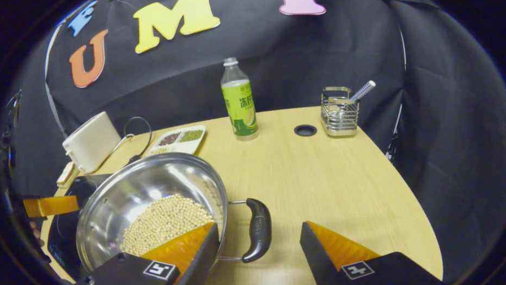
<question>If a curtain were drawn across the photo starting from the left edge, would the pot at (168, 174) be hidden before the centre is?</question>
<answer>yes</answer>
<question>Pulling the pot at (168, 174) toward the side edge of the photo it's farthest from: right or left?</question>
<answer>right</answer>
